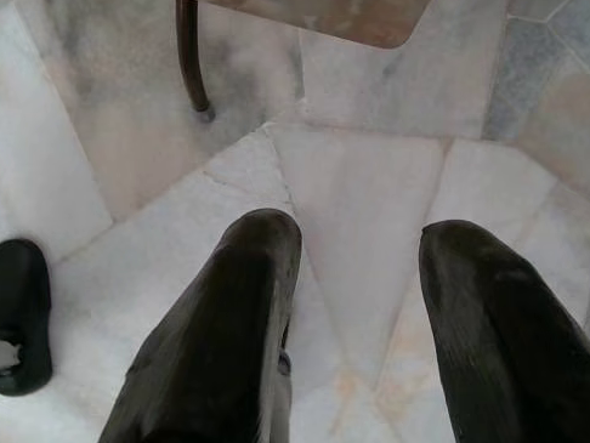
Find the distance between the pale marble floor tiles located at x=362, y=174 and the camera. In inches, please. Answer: 25 inches
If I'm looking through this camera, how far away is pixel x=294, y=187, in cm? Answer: 64 centimeters
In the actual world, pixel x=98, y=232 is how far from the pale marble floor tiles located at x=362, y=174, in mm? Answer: 352 millimeters
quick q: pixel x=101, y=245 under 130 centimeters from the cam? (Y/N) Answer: Y
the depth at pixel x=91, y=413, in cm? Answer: 66 centimeters
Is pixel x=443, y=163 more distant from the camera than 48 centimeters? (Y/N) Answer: Y
